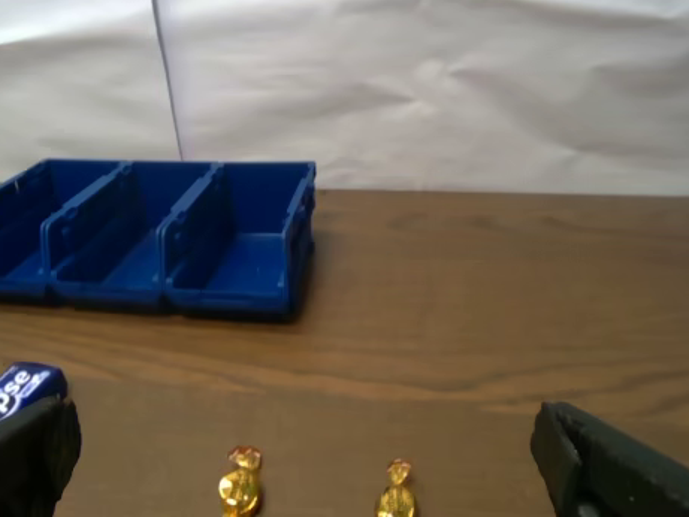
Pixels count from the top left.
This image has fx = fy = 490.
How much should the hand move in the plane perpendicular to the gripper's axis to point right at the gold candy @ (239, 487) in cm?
4.0 left, 15.9 down

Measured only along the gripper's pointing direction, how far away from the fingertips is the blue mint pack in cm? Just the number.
16.0

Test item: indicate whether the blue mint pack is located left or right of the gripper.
left

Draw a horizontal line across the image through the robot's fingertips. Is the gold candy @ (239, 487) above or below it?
below

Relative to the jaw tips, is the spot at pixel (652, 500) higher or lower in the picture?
lower

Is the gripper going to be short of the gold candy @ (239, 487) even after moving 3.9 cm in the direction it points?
yep

